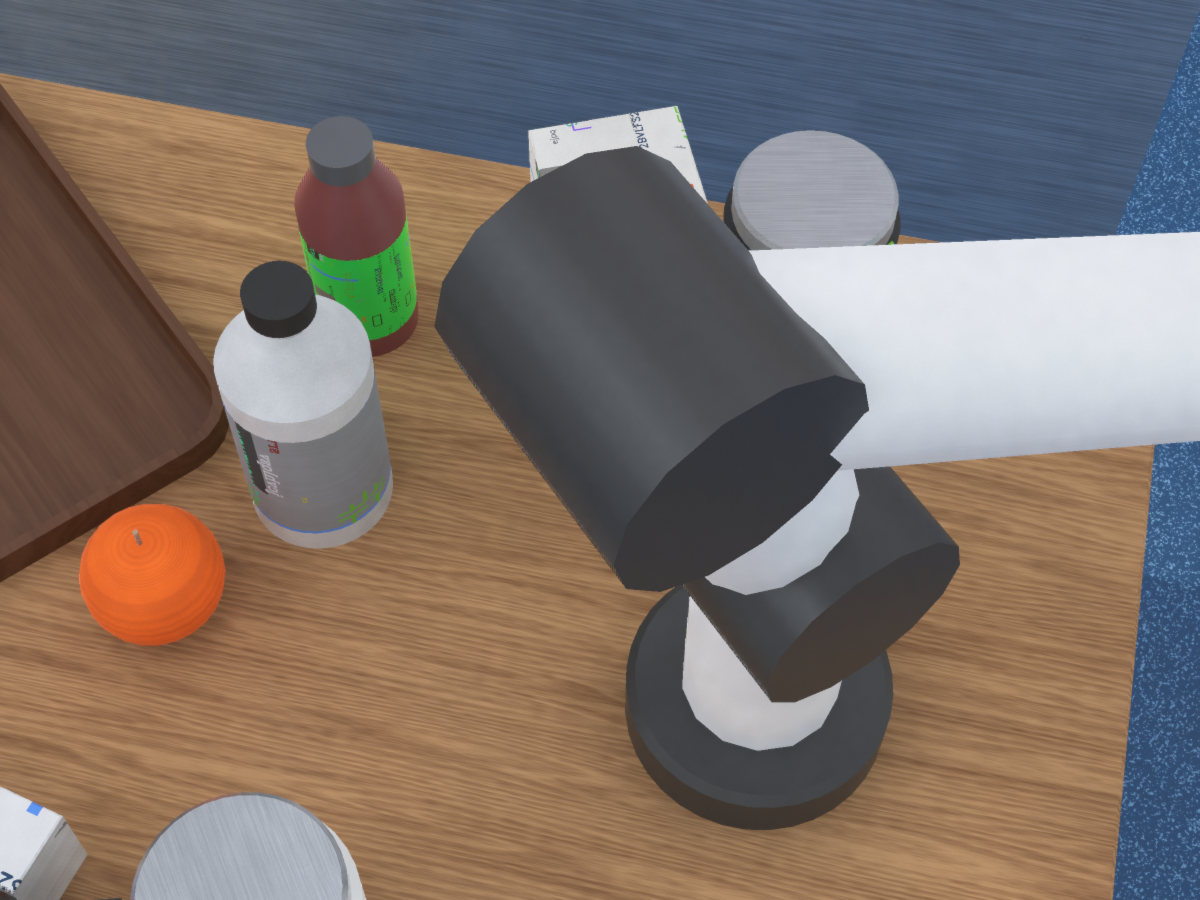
[INFO] the bottle seen at (357, 232) distance from lens: 35.2in
[INFO] distance from camera to the spot at pixel (197, 665): 35.1in
[INFO] lens-to-spot at pixel (830, 178) distance: 35.4in
[INFO] spatial distance the spot at pixel (197, 665) to the bottle seen at (357, 232): 8.3in
